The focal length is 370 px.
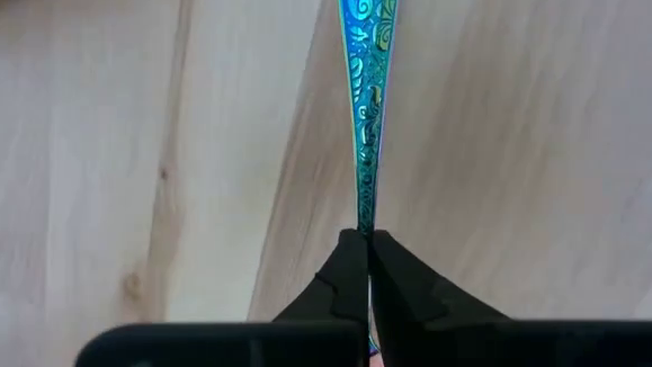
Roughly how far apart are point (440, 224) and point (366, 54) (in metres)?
0.07

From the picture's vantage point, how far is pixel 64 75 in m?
0.14

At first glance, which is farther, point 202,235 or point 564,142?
point 202,235

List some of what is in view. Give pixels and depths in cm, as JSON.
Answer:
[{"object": "teal-handled spoon", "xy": [368, 92], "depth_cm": 10.6}]

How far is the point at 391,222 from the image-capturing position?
5.26 inches

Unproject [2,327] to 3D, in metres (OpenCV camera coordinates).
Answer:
(-0.153, 0.068, 0.174)

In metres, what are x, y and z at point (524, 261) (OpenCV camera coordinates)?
(0.073, 0.029, 0.131)

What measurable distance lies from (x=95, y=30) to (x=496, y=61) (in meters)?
0.14

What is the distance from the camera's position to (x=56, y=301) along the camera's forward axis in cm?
16.6

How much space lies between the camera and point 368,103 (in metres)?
0.11

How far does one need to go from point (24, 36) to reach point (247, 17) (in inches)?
3.32

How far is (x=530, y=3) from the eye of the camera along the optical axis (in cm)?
10.9

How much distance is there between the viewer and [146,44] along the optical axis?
12.9cm

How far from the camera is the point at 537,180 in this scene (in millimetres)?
123

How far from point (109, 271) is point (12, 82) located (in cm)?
8.2

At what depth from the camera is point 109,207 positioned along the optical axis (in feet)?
0.49

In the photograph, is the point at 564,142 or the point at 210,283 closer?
the point at 564,142
